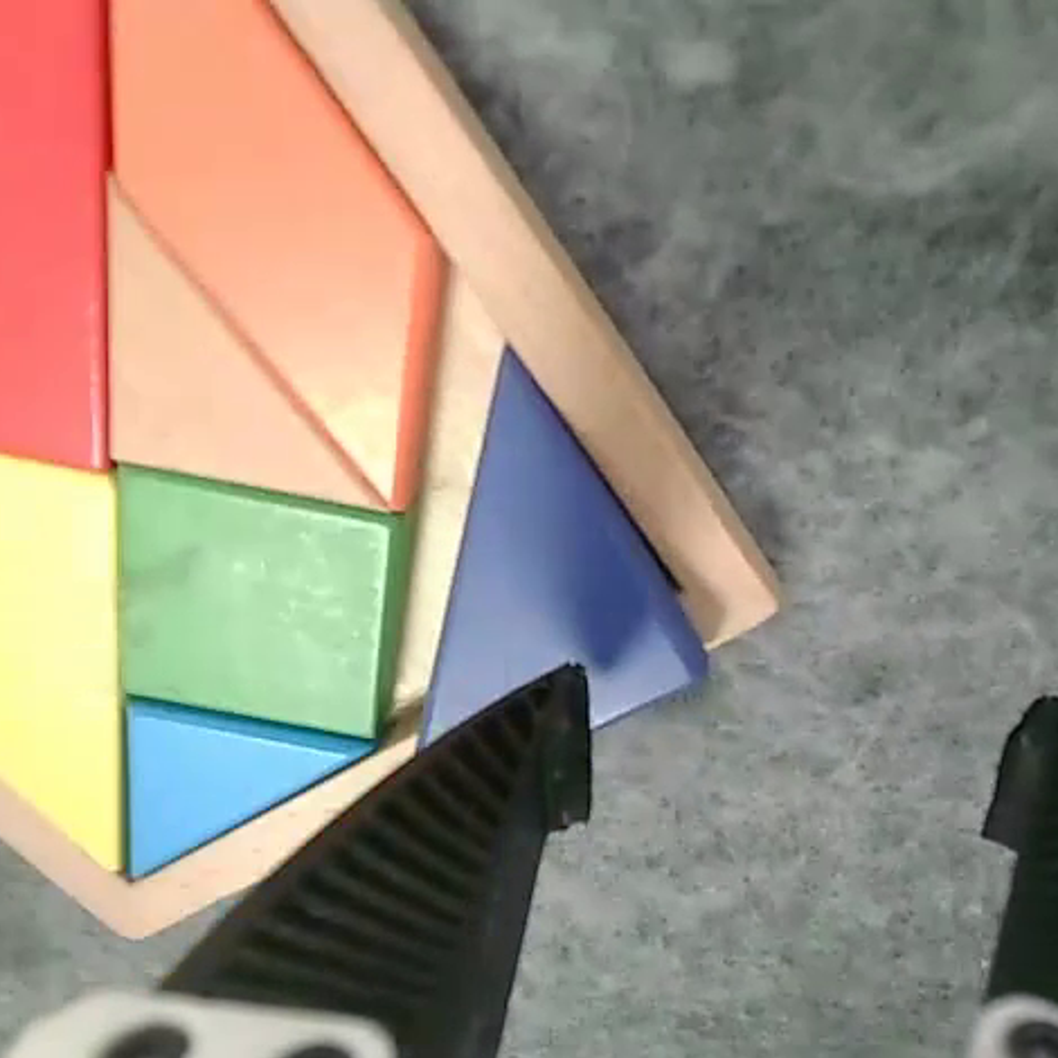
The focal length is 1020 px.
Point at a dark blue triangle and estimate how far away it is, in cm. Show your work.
Pixel: (548, 577)
Edge pixels: (460, 546), (679, 595)
Size in pixels = sqrt((679 - 460)^2 + (595 - 546)^2) = 224 px
True size: about 3.0 cm
Depth = focal length * true size / size in pixels = 1020 * 3.0 / 224 = 13.7 cm
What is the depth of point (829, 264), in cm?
12.6
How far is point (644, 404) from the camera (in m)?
0.127
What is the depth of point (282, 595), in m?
0.141
